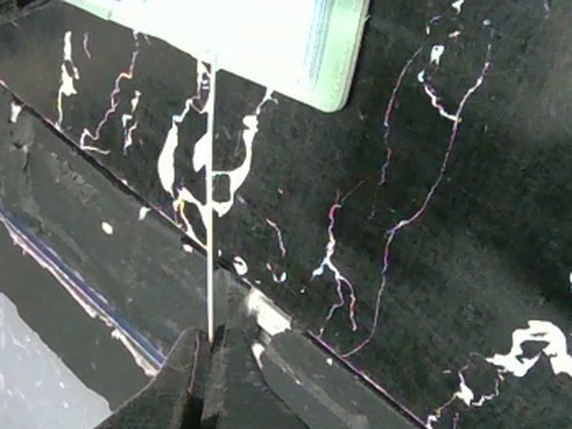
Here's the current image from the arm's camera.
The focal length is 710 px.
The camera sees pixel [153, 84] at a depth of 25.9 cm.
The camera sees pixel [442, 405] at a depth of 21.5 cm.
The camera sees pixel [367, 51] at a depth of 20.0 cm.
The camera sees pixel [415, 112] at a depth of 19.5 cm.
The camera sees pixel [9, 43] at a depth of 31.2 cm.
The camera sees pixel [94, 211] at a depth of 30.8 cm.
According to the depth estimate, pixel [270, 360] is 26.1 cm from the camera.
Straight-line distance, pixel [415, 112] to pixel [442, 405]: 8.8 cm.
